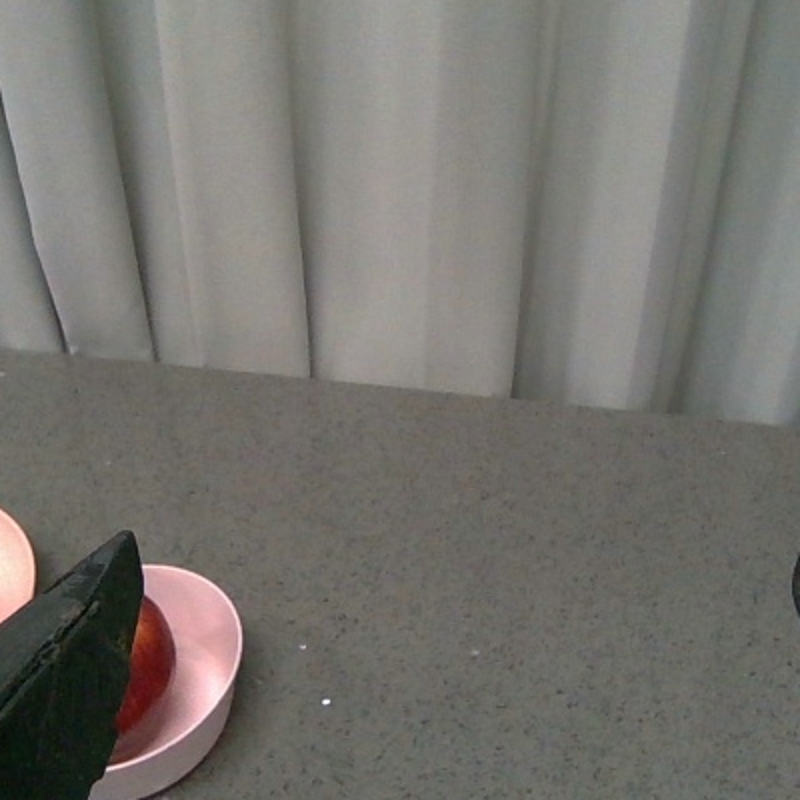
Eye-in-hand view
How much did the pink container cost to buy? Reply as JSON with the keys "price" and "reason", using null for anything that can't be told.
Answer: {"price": null, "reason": "The photo doesn't show what it cost."}
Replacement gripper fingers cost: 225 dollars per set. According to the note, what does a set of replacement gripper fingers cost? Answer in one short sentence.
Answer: A set of replacement gripper fingers costs 225 dollars.
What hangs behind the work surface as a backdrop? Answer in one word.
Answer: Curtain
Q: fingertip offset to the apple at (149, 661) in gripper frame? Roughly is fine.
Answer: Left: 0.12 m, then down: 0.23 m, then forward: 0.17 m
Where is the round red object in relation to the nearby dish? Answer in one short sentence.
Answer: The round red object is inside the pink bowl.
